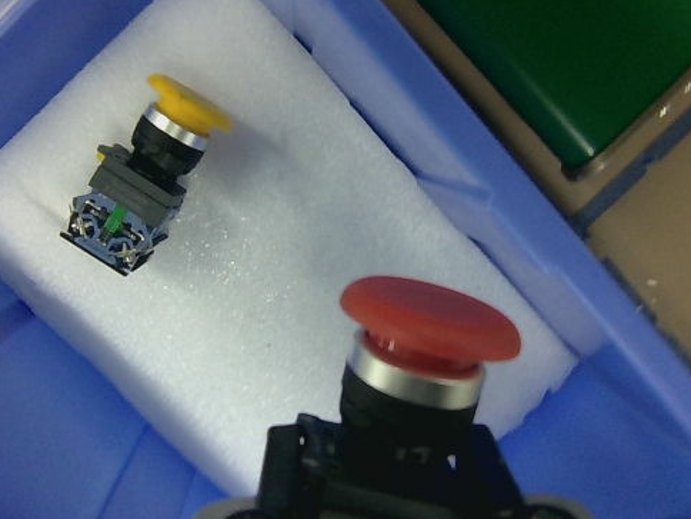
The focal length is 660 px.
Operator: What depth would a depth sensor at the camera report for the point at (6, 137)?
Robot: Approx. 11.4 inches.
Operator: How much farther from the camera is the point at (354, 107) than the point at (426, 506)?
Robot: Approx. 6.2 inches.
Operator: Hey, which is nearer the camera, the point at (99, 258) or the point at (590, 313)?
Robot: The point at (590, 313).
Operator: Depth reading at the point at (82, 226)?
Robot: Approx. 10.6 inches.
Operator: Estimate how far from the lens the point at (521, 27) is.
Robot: Approx. 10.2 inches.
